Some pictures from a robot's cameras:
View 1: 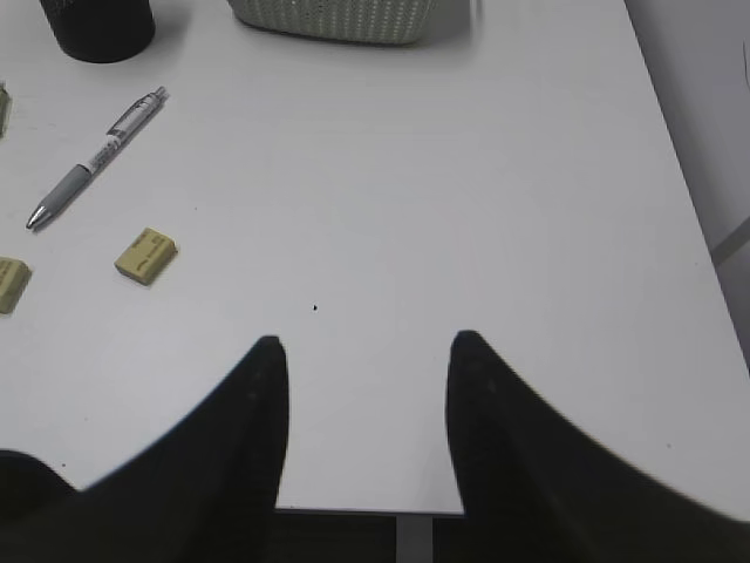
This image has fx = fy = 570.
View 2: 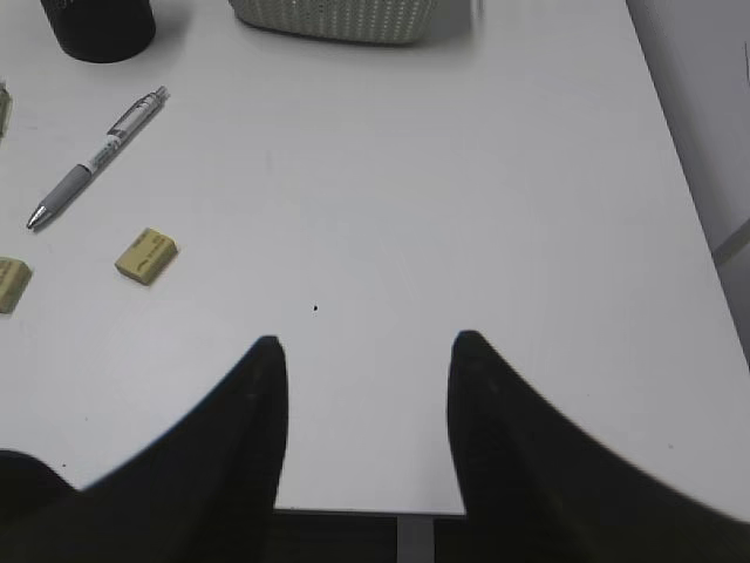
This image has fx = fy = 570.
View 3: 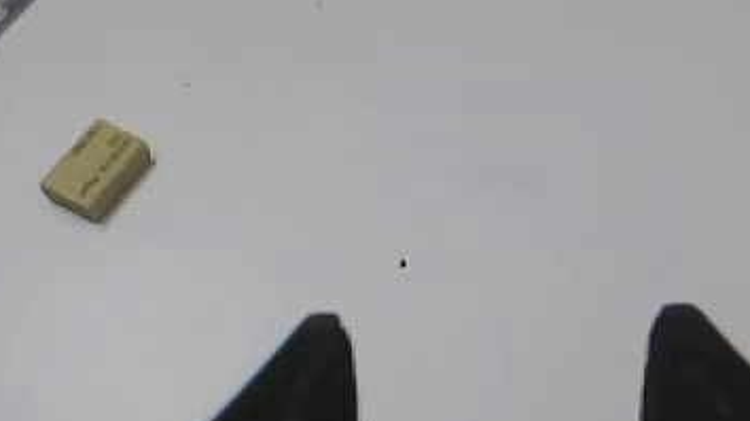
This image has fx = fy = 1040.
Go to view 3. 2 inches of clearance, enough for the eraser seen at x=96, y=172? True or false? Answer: True
